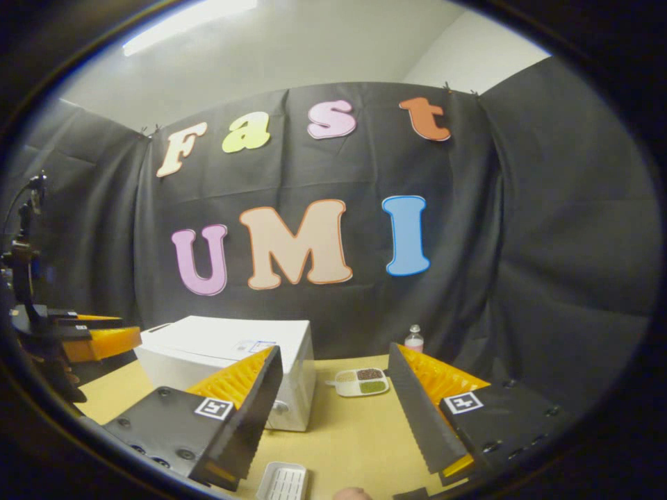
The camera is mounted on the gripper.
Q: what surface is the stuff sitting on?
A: The items are on a pale yellowish wooden tabletop.
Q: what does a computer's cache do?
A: It keeps frequently used data in fast storage so it can be fetched again quickly.
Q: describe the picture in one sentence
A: A fisheye view from a gripper with black and orange fingers, facing a table with a white box, small trays and a bottle, with colourful letters spelling "Fast UMI" on a black curtain behind.
Q: Camera distance of the small bottle at [413, 339]?
A: The depth is 65.0 cm.
Q: What's the distance from my viewpoint to the small white tray at [361, 382]?
A: 60.5 cm or so.
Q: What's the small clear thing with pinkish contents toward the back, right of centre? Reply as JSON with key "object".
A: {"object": "bottle"}
Q: From the camera, how far is the spot at [233, 355]?
A: Its depth is about 39.9 cm.
